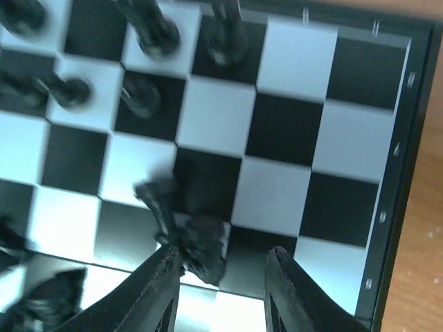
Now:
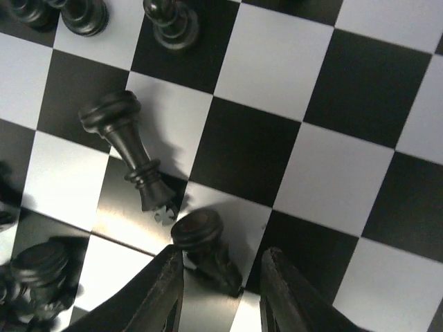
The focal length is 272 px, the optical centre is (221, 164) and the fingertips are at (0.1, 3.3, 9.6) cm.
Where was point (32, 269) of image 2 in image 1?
[43, 300]
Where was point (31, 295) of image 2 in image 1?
[43, 326]
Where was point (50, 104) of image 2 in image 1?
[46, 163]
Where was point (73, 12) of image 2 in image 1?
[63, 93]
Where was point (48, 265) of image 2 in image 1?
[55, 296]
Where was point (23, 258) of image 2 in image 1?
[33, 294]
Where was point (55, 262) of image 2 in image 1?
[61, 293]
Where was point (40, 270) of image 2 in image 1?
[48, 301]
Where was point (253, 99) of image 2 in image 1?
[205, 142]
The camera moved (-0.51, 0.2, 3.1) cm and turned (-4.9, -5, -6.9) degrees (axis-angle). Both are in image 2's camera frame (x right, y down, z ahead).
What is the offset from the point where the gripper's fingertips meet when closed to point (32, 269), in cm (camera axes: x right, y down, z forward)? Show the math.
In image 1: (43, 300)
Lens distortion: small
Without the rotation = (43, 300) rotated by (4.9, 5, 6.9) degrees = (68, 247)
Shift in x = 68 - 32 = 36 px
Pixels from centre = 68 - 221 = -153 px
Depth = (focal length · move right - pixels from centre · move ahead) / shift = (272 · (-0.51) - (-153) · 3.1) / 36 = (-138.72 - (-474.3)) / 36 = 335.58 / 36 = 9.3 cm
Right of the camera = (x - centre x) · depth / focal length = (32 - 221) · 9.3 / 272 = -6.5 cm
Down from the camera = (y - centre y) · depth / focal length = (269 - 164) · 9.3 / 272 = 3.6 cm
Offset = (right, down, depth) - fingertips = (-6.5, 3.6, 9.3) - (0.1, 3.3, 9.6) = (-6.6, 0.3, -0.3) cm
Between the fingers? no
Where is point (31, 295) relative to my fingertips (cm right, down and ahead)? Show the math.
In image 1: (43, 326)
Lens distortion: small
Without the rotation = (43, 326) rotated by (4.9, 5, 6.9) degrees = (67, 270)
Shift in x = 67 - 31 = 36 px
Pixels from centre = 67 - 221 = -154 px
Depth = (focal length · move right - pixels from centre · move ahead) / shift = (272 · (-0.51) - (-154) · 3.1) / 36 = (-138.72 - (-477.4)) / 36 = 338.68 / 36 = 9.4 cm
Right of the camera ≈ -6.7 cm
Down from the camera ≈ 4.6 cm
Offset = (right, down, depth) - fingertips = (-6.7, 4.6, 9.4) - (0.1, 3.3, 9.6) = (-6.8, 1.3, -0.2) cm
Between the fingers? no
